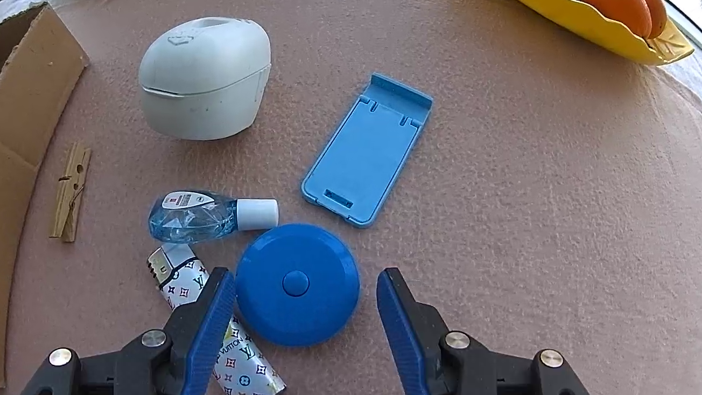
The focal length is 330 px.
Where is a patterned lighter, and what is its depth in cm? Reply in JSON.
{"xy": [239, 359], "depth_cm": 11.8}
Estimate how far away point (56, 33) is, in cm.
16.3
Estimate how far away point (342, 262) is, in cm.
12.7
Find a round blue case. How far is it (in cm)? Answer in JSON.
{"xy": [298, 284], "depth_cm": 12.5}
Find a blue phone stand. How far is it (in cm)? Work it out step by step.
Position in the image: (368, 152)
Edges: (335, 131), (402, 166)
Size in pixels = sqrt((402 - 335)^2 + (166 - 131)^2) = 76 px
True size ≈ 3.7 cm
Distance from the camera = focal length * true size / size in pixels = 330 * 3.7 / 76 = 16.1 cm
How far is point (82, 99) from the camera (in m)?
0.194
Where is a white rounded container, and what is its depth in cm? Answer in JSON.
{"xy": [206, 79], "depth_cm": 12.1}
